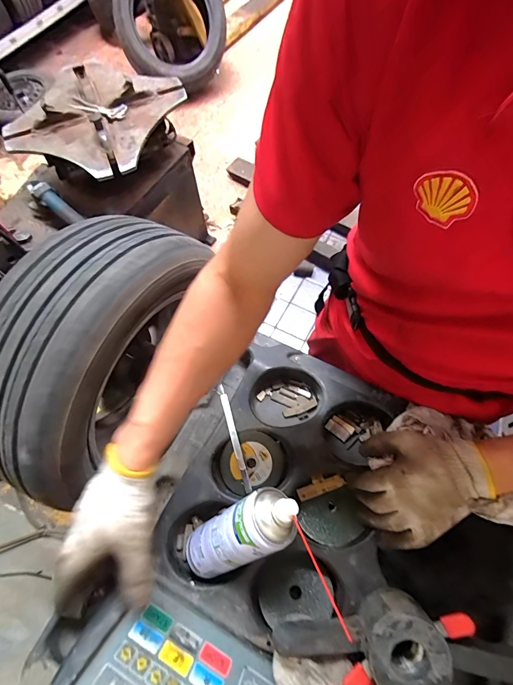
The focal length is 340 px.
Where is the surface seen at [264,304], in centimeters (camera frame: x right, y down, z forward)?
(0.9, -4.3, 39.9)

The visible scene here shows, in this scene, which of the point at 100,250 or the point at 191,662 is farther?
the point at 100,250

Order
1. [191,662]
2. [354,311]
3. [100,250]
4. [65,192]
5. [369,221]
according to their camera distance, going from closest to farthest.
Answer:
1. [369,221]
2. [191,662]
3. [354,311]
4. [100,250]
5. [65,192]

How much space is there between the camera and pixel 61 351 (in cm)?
46.4

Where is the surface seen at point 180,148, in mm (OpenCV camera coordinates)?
(-304, -766, 1385)

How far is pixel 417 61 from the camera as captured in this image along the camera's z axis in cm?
17.1

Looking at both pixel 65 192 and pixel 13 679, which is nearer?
pixel 13 679

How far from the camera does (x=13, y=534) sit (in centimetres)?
110.9

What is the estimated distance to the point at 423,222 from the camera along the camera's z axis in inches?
9.34

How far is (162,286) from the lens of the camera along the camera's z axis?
576 mm

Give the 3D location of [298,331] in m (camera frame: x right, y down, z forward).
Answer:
(0.193, -0.045, 1.592)

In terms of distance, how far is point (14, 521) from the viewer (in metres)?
1.181

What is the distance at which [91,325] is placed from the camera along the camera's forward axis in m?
0.483

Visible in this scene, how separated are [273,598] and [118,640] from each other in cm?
19.3

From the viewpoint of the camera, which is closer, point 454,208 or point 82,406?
point 454,208

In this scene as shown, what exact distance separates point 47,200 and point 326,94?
4.242 feet

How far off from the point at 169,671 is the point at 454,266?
1.563ft

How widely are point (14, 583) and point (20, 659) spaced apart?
25.4cm

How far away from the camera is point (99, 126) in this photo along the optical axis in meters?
1.126

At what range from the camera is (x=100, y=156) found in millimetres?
1134

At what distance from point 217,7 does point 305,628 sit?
117.67 inches

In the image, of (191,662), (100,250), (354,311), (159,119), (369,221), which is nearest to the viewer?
(369,221)

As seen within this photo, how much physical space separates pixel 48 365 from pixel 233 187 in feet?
6.083
